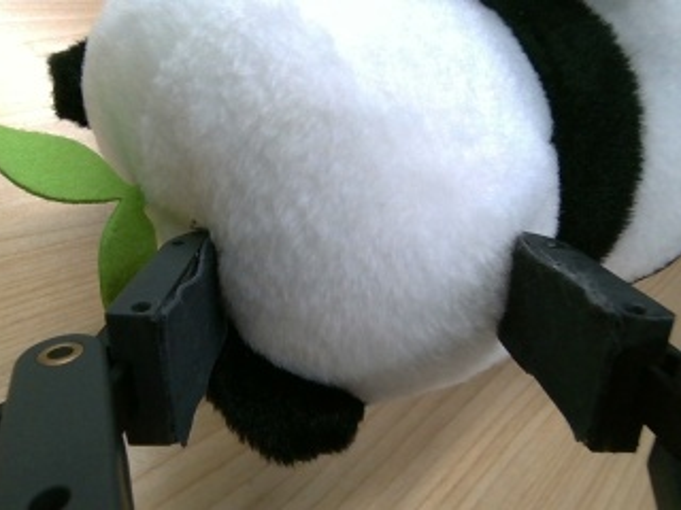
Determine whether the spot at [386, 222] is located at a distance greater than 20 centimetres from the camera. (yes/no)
No
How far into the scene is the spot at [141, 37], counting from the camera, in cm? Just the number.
9.6
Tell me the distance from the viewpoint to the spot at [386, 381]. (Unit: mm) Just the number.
105
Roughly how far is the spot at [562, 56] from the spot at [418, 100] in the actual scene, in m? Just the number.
0.042
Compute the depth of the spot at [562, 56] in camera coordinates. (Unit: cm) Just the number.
11.3
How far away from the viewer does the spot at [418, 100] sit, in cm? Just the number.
9.9
